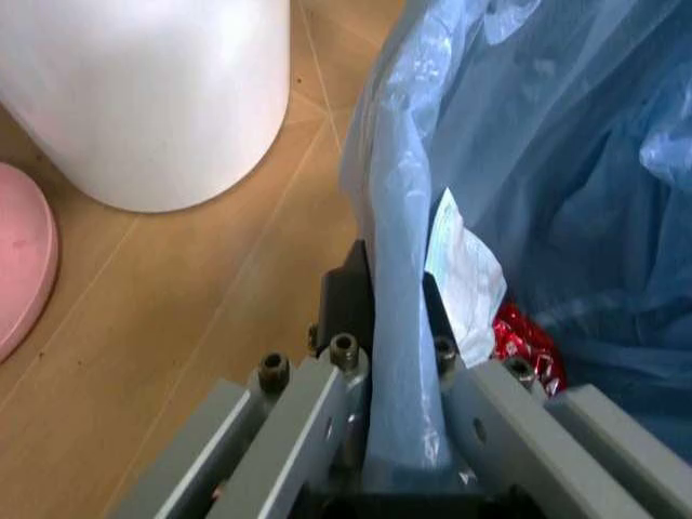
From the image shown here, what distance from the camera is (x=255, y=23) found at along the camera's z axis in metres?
0.343

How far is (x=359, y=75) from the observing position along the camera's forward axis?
1.845ft

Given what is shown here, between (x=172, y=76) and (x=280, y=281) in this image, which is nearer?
(x=172, y=76)

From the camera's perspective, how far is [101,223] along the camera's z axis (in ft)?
1.418

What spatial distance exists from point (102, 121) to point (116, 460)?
252 millimetres

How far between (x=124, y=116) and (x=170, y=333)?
0.593ft

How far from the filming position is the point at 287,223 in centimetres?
46.2

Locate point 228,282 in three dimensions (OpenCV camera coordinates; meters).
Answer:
(-0.139, 0.020, 0.427)

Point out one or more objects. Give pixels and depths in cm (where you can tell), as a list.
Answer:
- red wrapper (527,344)
- blue-white wrapper (463,270): 18.2 cm

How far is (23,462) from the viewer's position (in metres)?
0.345

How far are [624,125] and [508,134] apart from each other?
0.056m

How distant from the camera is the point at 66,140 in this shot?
0.351m

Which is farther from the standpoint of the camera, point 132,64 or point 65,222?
point 65,222

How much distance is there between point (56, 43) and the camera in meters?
0.268

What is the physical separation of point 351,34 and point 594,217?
488mm

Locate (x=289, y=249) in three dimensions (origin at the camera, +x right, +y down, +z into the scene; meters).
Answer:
(-0.069, -0.011, 0.450)

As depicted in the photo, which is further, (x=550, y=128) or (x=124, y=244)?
(x=124, y=244)

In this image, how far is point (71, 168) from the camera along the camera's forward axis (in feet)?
1.290
